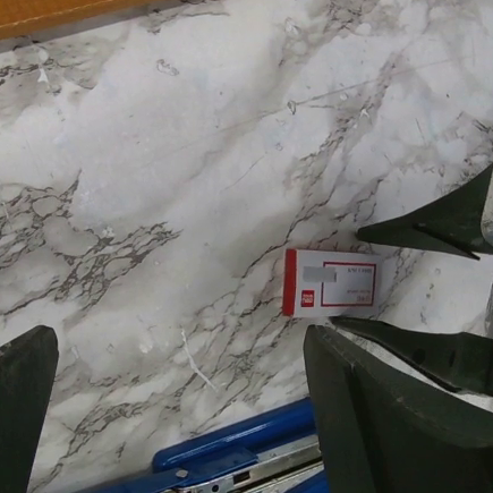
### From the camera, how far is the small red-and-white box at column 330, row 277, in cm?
29.6 centimeters

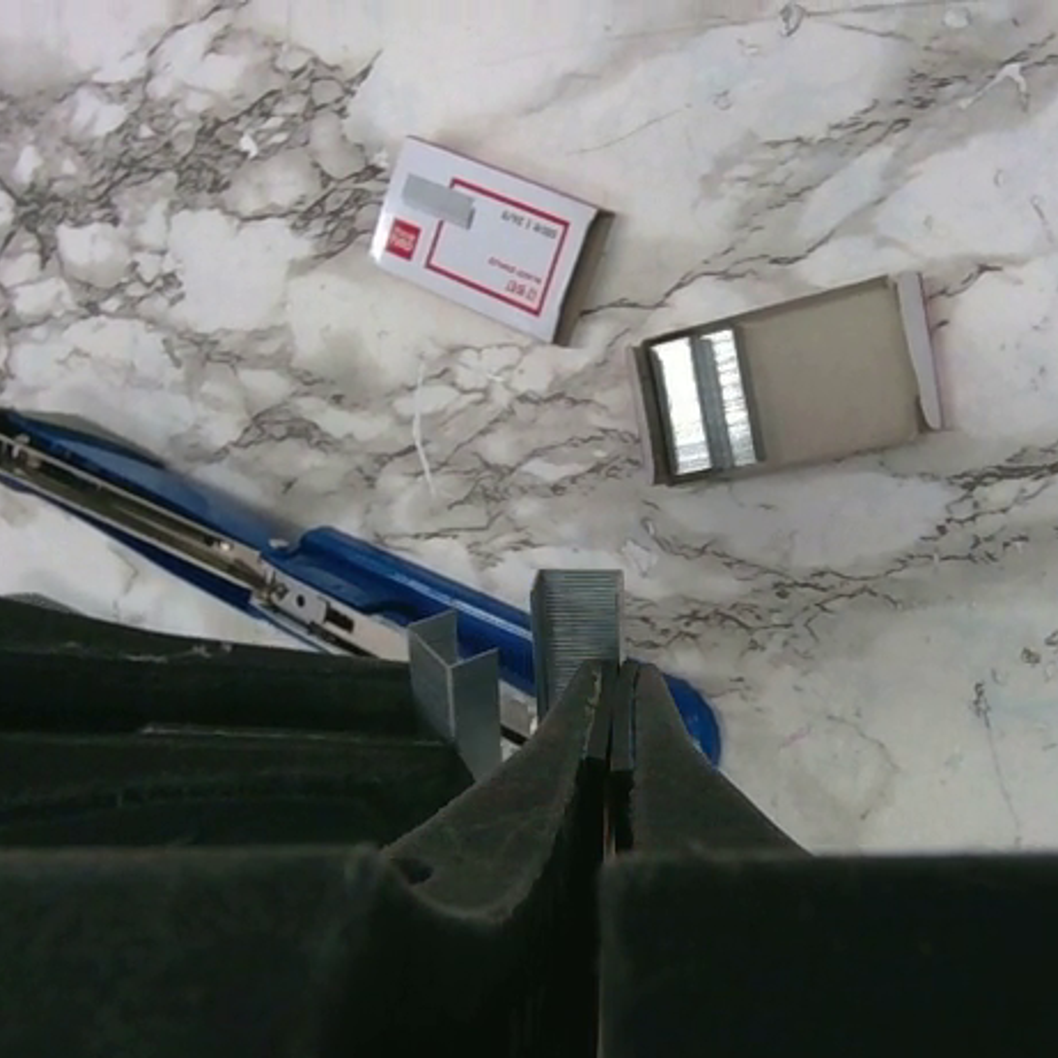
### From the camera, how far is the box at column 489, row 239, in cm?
28.0 centimeters

